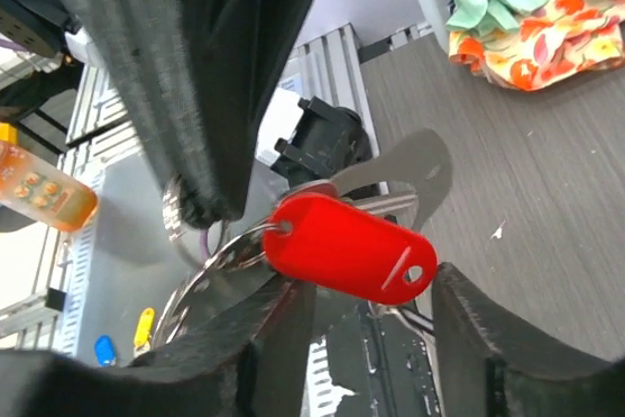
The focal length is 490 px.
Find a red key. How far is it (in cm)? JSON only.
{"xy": [339, 248], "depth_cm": 12.1}
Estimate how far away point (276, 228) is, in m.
0.115
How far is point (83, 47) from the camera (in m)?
0.397
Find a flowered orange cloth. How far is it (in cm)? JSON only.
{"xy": [567, 43], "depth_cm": 52.6}
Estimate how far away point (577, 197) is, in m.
0.473
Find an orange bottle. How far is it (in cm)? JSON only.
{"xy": [1, 170], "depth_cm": 63.6}
